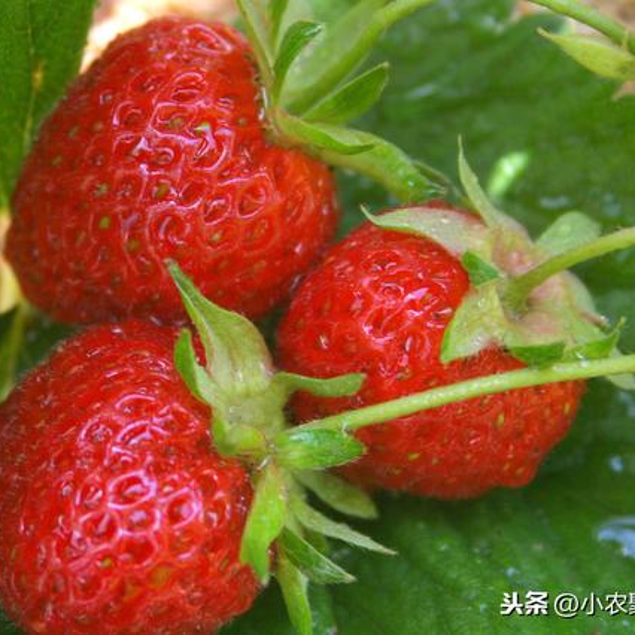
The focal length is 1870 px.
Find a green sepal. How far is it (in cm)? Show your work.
Pixel: (225, 342)
Opposite edges: (170, 263), (258, 386)
Apparent size = √((258 - 170)² + (386 - 263)²) = 151 px
Real size ≈ 1.4 cm
Depth = focal length × real size / apparent size = 1870 × 1.4 / 151 = 17.3 cm
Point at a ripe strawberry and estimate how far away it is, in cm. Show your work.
Pixel: (164, 185)
Opposite edges: (12, 263), (266, 131)
Apparent size = √((266 - 12)² + (263 - 131)²) = 286 px
Real size ≈ 2.8 cm
Depth = focal length × real size / apparent size = 1870 × 2.8 / 286 = 18.3 cm
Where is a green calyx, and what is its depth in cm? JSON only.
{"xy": [509, 289], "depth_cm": 18.0}
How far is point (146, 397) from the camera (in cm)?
17.3
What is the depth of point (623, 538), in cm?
19.4
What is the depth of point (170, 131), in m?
0.184
